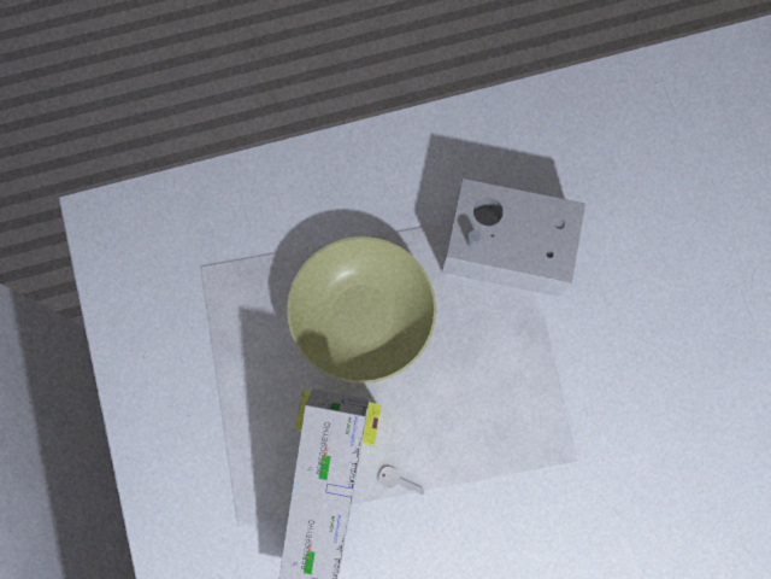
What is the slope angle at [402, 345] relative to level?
41 deg

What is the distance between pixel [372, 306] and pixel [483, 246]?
15.0 cm

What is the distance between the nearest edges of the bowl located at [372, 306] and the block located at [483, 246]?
2.3 cm

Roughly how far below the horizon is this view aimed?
77 deg

